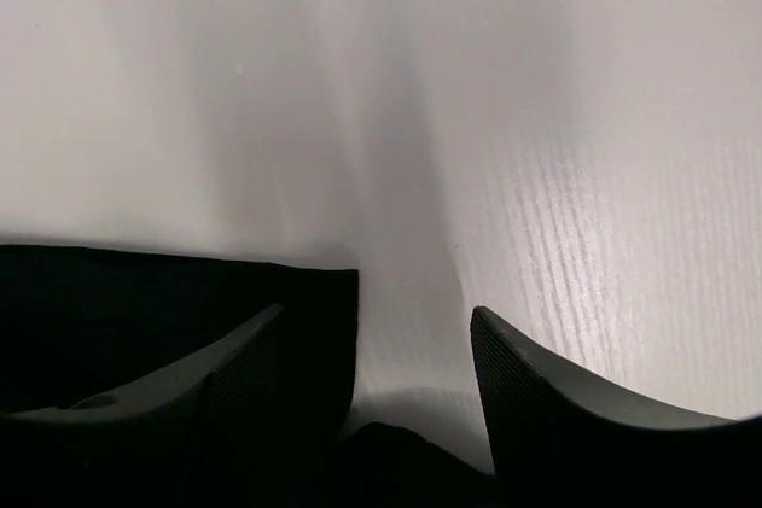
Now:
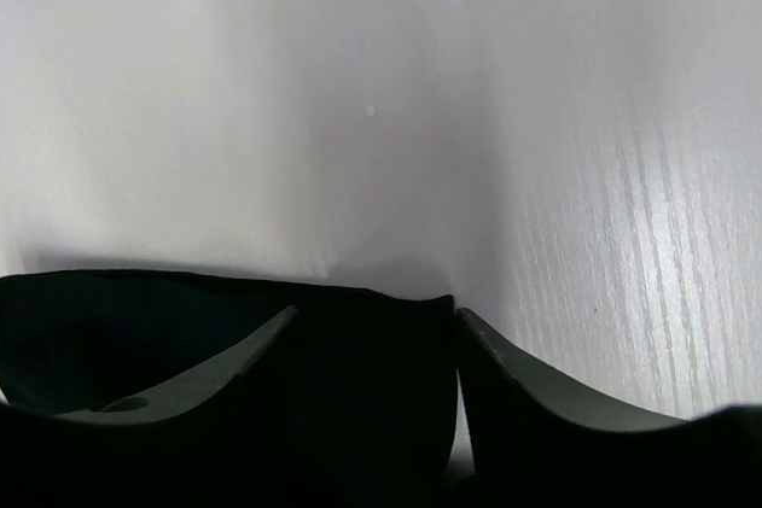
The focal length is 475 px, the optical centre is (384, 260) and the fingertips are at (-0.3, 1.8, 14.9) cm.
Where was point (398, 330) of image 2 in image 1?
[301, 298]
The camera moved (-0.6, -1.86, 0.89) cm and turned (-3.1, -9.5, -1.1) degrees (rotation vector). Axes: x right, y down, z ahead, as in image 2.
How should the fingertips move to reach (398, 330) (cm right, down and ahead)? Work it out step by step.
Same point in image 1: (301, 298)
Lens distortion: small
Corrected for the turn = (301, 298) rotated by (3.1, 9.5, 1.1) degrees = (380, 271)
Disparity in y = 271 - 330 = -59 px
Pixels from centre = 271 - 260 = 11 px
Depth = (focal length * move down - pixels from centre * move ahead) / disparity = (475 * (-1.86) - 11 * 0.89) / (-59) = (-883.5 - 9.79) / (-59) = -893.29 / (-59) = 15.1 cm
Right of the camera = (x - centre x) * depth / focal length = (398 - 384) * 15.1 / 475 = 0.4 cm
Down from the camera = (y - centre y) * depth / focal length = (330 - 260) * 15.1 / 475 = 2.2 cm
Offset = (right, down, depth) - fingertips = (0.4, 2.2, 15.1) - (-0.3, 1.8, 14.9) = (0.7, 0.4, 0.2) cm
Would closing now pinch that exact spot? yes
